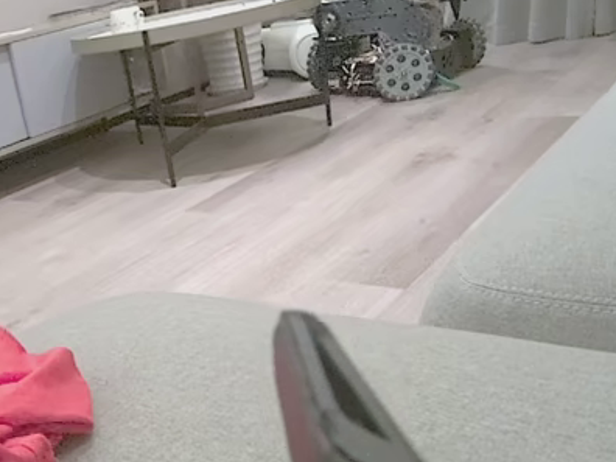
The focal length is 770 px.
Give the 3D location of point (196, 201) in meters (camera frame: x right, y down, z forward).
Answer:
(-0.303, -0.081, 2.118)

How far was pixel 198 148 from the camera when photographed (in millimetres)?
2703

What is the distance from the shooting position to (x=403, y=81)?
2974mm

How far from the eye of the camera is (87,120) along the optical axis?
2713 millimetres

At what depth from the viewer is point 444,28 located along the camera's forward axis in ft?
10.405

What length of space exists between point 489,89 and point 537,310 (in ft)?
7.850

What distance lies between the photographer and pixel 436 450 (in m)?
0.387

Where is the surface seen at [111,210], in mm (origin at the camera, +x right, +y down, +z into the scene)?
(-550, -59, 2135)

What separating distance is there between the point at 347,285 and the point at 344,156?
0.935m

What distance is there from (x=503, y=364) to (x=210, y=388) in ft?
0.542

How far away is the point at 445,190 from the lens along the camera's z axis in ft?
6.399

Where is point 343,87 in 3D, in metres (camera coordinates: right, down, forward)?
(0.125, -0.565, 3.222)

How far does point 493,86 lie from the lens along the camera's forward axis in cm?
296.8

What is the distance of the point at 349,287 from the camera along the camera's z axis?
149.2 cm

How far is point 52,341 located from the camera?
0.565m

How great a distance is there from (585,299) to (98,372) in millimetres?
368

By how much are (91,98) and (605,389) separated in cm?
252.6
